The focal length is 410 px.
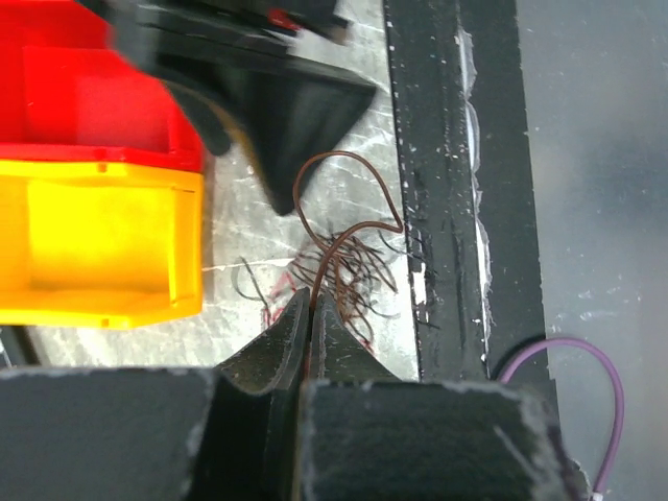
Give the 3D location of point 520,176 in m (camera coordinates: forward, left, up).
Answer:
(0.367, -0.169, 0.069)

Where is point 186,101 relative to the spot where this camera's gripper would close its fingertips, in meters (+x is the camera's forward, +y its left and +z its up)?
(0.063, 0.070, 0.097)

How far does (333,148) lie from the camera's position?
18.9 cm

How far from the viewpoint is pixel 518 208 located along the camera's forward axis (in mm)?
368

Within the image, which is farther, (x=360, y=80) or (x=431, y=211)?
(x=431, y=211)

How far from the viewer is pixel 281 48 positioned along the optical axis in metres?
0.13

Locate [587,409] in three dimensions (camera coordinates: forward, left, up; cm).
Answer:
(38.3, -24.1, -14.8)

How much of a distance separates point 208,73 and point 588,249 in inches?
14.68

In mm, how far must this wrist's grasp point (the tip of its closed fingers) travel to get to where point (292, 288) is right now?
231

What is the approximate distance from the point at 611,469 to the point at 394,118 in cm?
39.1

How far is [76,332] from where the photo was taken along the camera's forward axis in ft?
1.25

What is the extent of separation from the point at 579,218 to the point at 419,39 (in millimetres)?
218

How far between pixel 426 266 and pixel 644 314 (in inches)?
8.29

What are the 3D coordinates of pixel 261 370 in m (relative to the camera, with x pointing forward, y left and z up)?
(0.079, 0.014, -0.023)

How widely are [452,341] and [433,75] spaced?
24.3cm

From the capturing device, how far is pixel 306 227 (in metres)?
0.37

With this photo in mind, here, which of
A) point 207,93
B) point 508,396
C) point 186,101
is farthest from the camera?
point 186,101

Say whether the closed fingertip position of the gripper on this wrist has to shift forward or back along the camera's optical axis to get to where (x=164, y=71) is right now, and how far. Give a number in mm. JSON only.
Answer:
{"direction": "back", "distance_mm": 38}

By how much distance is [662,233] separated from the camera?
1.222 ft

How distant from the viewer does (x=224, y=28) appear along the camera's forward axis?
0.373 ft

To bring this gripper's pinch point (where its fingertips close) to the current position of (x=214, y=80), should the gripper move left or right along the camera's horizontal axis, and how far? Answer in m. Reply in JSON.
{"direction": "left", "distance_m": 0.031}

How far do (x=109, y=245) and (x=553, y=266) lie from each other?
409mm

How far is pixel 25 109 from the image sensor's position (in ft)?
1.18

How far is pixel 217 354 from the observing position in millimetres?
382

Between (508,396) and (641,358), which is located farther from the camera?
(641,358)

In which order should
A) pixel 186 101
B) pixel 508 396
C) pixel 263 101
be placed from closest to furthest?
1. pixel 508 396
2. pixel 263 101
3. pixel 186 101

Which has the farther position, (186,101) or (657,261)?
(657,261)
